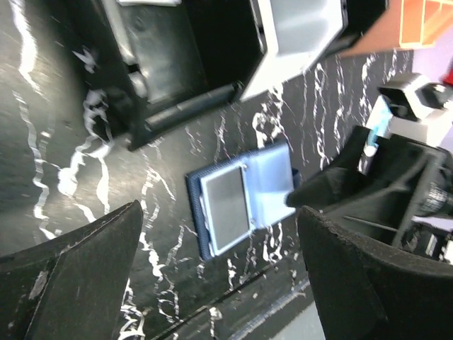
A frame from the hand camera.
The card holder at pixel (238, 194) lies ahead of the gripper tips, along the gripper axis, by 4 in.
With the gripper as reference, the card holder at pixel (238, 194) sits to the right.
